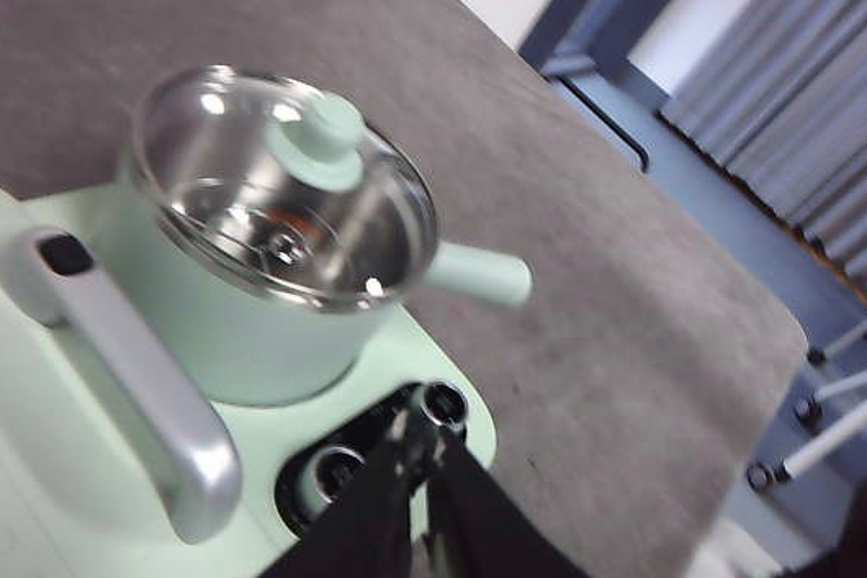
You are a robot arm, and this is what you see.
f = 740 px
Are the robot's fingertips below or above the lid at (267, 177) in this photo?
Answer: below
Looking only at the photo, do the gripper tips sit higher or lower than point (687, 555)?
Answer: higher
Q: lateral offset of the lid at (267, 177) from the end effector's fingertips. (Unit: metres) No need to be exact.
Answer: 0.07 meters to the left
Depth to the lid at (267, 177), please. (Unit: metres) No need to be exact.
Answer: 0.34 meters
